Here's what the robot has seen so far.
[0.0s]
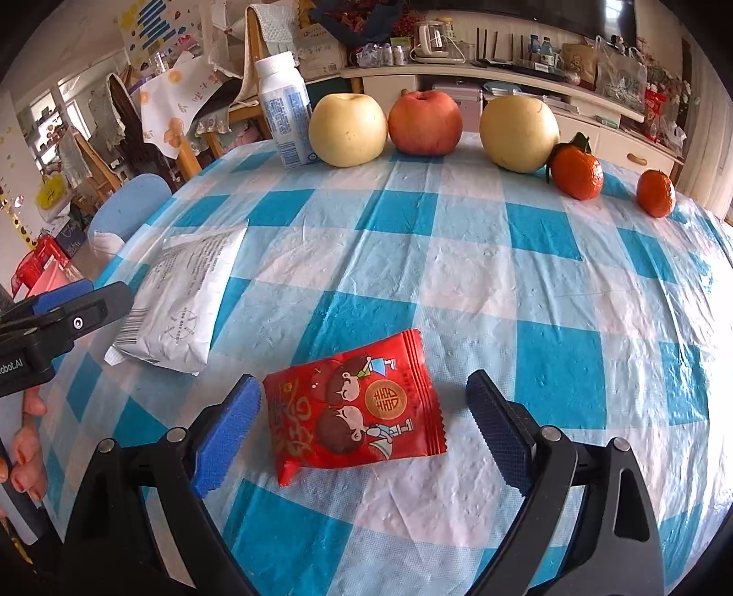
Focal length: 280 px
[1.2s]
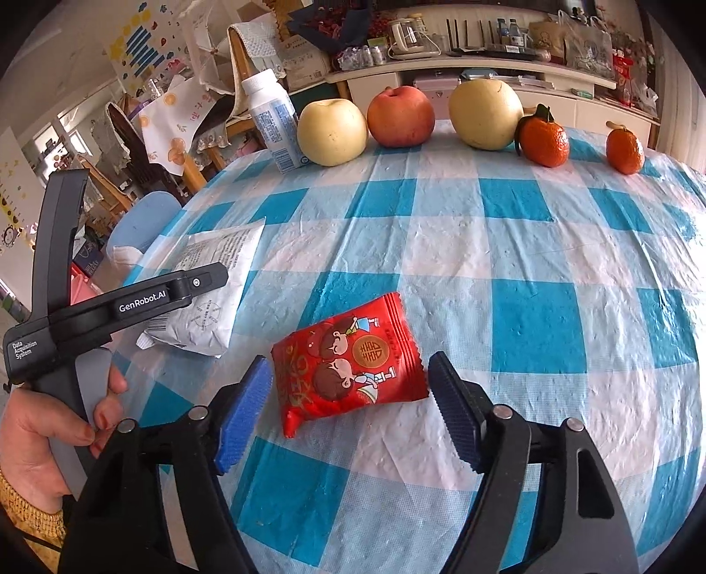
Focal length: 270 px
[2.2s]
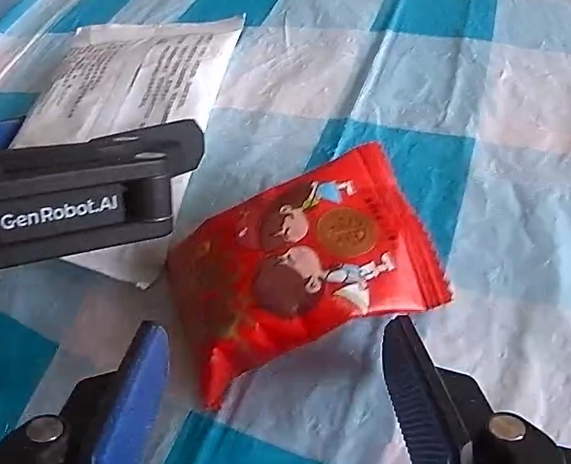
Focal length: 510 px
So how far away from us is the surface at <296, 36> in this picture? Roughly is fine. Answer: 0.22 m.
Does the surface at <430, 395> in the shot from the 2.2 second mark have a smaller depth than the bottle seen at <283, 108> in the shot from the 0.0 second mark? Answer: Yes.
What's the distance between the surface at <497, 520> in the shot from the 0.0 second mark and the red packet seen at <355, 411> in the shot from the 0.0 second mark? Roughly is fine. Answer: 0.08 m.
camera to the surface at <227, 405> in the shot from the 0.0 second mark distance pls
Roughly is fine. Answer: 0.09 m.
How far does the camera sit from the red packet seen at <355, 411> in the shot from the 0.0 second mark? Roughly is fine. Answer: 0.10 m.
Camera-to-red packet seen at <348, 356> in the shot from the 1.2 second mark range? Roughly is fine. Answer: 0.11 m.
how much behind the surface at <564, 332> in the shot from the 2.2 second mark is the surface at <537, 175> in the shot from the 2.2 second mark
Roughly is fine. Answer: 0.03 m.
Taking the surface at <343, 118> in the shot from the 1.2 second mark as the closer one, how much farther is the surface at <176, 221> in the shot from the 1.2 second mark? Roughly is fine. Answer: 0.10 m.
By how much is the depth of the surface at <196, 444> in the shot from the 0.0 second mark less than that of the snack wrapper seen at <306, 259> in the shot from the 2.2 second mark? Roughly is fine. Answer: 0.06 m.
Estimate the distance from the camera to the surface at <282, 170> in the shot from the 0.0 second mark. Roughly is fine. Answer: 0.29 m.
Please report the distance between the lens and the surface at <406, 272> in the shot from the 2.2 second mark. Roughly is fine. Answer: 0.12 m.
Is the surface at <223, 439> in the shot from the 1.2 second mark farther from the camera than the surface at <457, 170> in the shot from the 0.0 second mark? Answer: No.
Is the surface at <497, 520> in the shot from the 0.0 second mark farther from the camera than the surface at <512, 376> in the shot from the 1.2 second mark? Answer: No.
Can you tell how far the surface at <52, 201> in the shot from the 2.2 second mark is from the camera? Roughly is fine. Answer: 0.10 m.
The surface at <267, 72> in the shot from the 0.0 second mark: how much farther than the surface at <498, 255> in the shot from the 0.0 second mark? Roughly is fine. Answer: 0.04 m.
